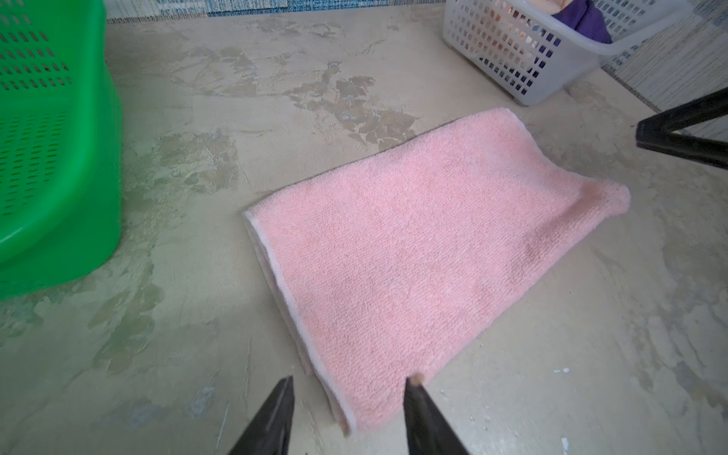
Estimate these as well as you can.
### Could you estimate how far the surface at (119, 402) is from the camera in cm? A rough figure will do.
17 centimetres

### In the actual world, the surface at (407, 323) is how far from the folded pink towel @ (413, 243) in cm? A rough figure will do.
7 centimetres

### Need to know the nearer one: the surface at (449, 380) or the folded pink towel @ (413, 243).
The surface at (449, 380)

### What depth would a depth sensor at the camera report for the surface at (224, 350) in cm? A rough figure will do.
19 centimetres

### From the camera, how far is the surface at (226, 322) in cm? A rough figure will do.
20 centimetres

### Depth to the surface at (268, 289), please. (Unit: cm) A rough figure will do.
21 centimetres

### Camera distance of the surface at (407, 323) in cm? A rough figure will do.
20 centimetres

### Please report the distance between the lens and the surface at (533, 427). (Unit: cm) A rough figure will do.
19 centimetres

